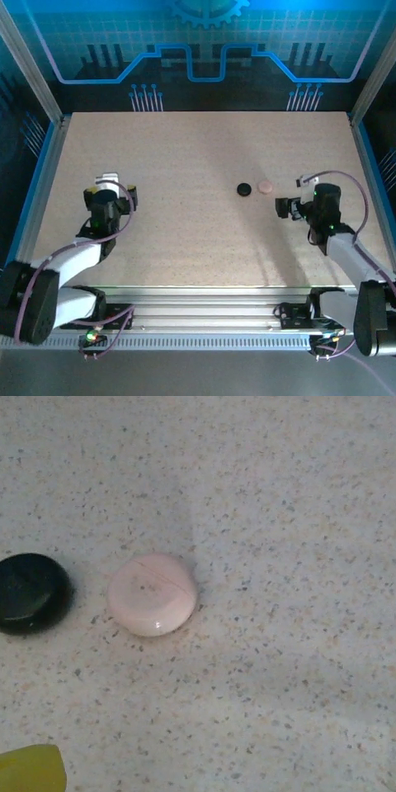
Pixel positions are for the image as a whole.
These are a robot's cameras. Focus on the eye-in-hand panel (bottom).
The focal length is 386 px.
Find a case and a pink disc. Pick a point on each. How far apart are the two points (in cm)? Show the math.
Case: pixel (22, 593), depth ≈ 20.7 cm
Pink disc: pixel (152, 594), depth ≈ 20.2 cm
Gap across the image ≈ 7.2 cm
Depth gap = 20.7 - 20.2 = 0.5 cm
Total distance = sqrt(gap across the image^2 + depth gap^2) = sqrt(7.2^2 + 0.5^2) = 7.2 cm
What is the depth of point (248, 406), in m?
0.307
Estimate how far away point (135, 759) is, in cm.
18.3
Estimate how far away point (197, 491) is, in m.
0.263
